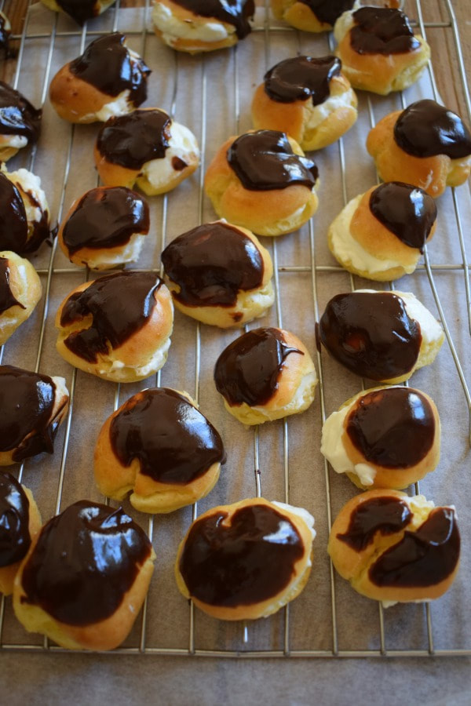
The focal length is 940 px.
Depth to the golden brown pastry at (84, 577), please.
32.8 centimetres from the camera.

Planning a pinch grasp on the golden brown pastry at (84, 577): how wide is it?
Around 5.2 centimetres across.

